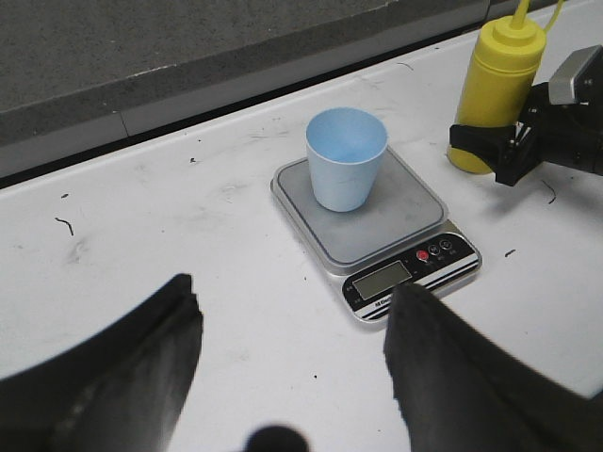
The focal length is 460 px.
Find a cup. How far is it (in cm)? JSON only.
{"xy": [346, 138], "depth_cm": 45.2}
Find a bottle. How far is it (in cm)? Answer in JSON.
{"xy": [512, 41], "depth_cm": 41.8}
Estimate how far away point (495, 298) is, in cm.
44.4
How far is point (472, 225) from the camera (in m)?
0.501
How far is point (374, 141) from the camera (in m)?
0.430
